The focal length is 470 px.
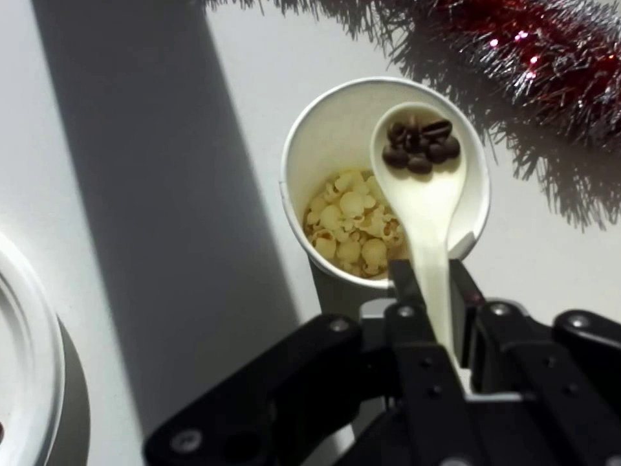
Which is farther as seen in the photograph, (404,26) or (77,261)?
(404,26)

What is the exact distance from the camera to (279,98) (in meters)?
0.315

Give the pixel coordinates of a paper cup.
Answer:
[330,126]

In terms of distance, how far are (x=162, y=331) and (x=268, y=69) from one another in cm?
17.9

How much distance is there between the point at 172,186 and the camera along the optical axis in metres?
0.298

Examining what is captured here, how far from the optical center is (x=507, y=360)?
10.1 centimetres

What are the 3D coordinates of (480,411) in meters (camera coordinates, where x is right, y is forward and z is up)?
(0.033, 0.090, -0.035)

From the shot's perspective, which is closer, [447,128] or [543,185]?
[447,128]

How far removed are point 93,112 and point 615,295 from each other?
13.75 inches

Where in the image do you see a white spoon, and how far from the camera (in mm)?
(427, 200), 168 mm

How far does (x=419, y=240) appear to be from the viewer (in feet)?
0.531

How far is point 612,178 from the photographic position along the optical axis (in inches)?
12.07

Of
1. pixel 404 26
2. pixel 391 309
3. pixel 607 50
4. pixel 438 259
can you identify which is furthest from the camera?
pixel 404 26

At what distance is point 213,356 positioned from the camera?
279mm

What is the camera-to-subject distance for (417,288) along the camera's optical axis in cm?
14.2

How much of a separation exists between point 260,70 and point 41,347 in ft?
0.683

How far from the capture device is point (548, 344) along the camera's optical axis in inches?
3.96

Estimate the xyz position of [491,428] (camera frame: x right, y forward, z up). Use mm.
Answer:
(34, 86, -36)

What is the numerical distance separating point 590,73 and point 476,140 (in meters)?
0.153
